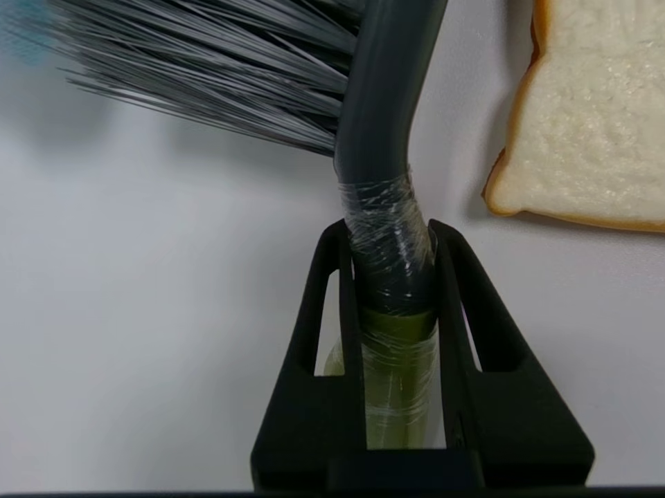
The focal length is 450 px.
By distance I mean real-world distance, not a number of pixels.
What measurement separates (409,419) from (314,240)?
0.066m

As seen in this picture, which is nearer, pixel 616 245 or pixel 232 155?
pixel 616 245

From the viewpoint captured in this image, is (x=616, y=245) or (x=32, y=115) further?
(x=32, y=115)

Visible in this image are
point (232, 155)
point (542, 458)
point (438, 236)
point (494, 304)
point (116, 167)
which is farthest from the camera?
point (116, 167)

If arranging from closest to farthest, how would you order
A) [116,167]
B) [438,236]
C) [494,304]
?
[494,304] < [438,236] < [116,167]

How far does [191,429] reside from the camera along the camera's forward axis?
0.630 ft

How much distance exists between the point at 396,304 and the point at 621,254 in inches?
2.62

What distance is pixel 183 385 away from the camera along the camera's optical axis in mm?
189

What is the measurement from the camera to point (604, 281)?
120 mm

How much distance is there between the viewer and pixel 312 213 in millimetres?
152

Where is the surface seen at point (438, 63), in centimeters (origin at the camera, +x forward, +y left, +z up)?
(12.7, -3.0, 5.4)

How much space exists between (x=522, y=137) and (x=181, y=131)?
0.120m

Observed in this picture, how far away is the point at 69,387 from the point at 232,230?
0.126m

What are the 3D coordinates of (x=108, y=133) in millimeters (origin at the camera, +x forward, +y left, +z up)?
(181, 88, 45)

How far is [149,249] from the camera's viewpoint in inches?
7.20

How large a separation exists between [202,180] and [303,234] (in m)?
0.044

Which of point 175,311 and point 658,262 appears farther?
point 175,311

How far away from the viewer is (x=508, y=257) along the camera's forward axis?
0.422 feet

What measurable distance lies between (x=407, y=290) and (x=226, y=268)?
3.47 inches

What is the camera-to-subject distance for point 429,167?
0.133 metres

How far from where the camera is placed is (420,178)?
135mm

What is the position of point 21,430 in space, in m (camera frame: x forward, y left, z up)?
(0.240, 0.161, -0.095)

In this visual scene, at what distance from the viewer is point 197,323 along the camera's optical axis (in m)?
0.180
